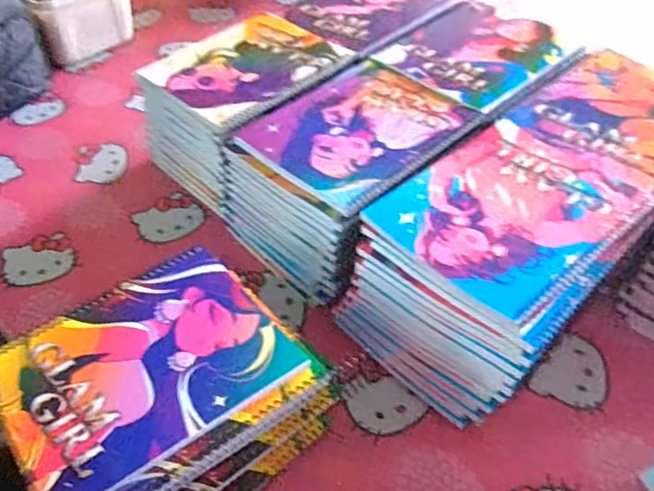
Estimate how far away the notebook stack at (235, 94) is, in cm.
66.4
